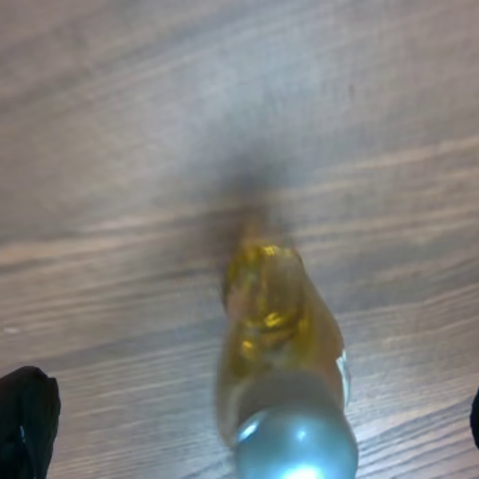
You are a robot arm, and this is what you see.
- To reach the yellow-liquid bottle, how far do I go left or right, up or down, forward or back in m? Reply in plain English.
- The move that takes the tool tip to the yellow-liquid bottle, in its own frame, is 0.006 m right, 0.011 m down and 0.001 m back.
